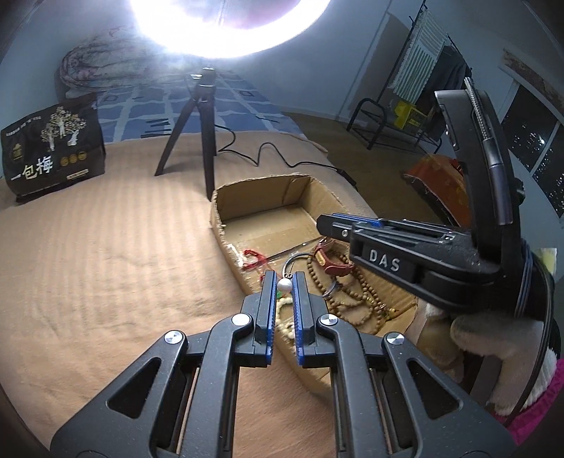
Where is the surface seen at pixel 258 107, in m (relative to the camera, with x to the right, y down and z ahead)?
(-0.089, -0.413, 0.705)

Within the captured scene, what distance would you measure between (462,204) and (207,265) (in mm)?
1556

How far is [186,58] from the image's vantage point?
68.5 centimetres

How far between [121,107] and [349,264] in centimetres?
76.8

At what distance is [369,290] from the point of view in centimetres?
27.8

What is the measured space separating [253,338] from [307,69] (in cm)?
187.3

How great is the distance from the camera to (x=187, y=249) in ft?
0.84

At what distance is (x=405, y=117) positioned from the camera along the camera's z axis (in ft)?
5.30

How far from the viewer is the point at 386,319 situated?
253 mm

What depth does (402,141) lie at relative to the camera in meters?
2.30

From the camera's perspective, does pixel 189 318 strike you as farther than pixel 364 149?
No

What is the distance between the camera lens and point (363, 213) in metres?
0.42

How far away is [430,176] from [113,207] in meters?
1.69

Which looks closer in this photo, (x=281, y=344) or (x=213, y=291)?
(x=281, y=344)

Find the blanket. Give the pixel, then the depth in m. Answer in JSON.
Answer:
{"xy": [106, 268], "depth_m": 0.196}

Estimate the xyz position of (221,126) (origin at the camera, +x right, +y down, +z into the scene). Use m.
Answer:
(-0.162, -0.254, 0.520)

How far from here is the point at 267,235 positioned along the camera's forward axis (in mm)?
300
